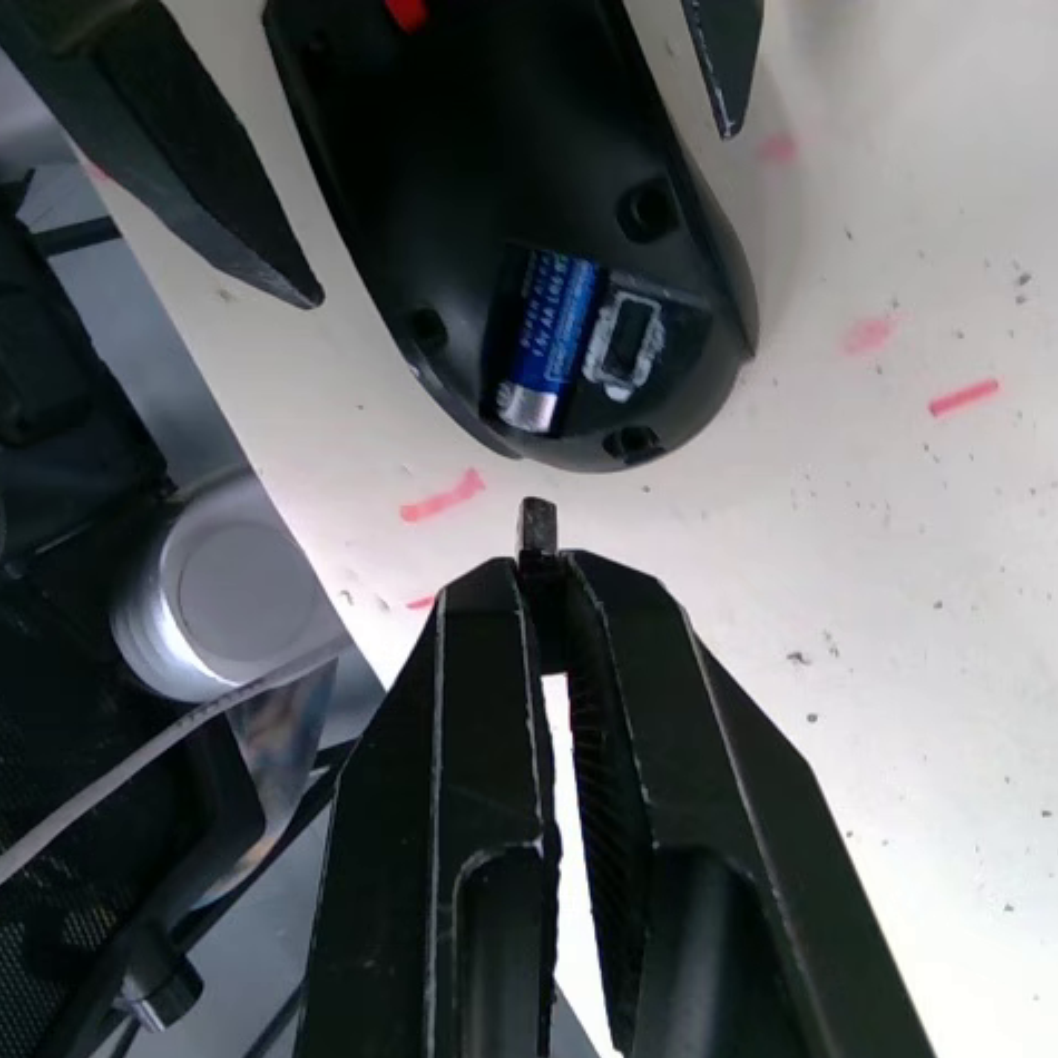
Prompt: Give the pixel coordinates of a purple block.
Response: not in view

Prompt: Where in the image can you see a battery?
Response: (540, 341)

